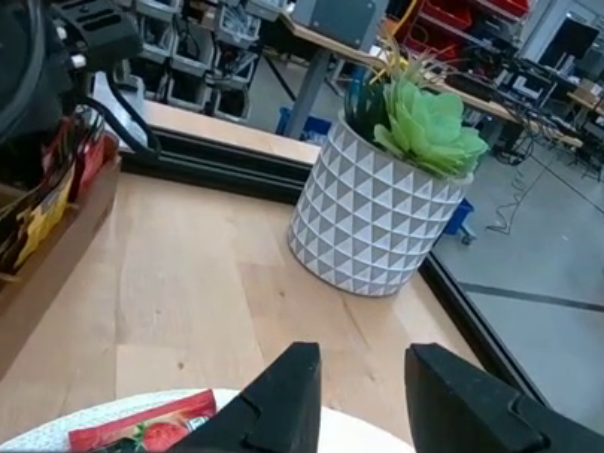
- Range to the white patterned pot? Tell me briefly.
- The distance between the lens and the white patterned pot is 0.376m.
- How wide is the white patterned pot from the gripper's point of view? Tell me briefly.
- The white patterned pot is roughly 0.121m across.
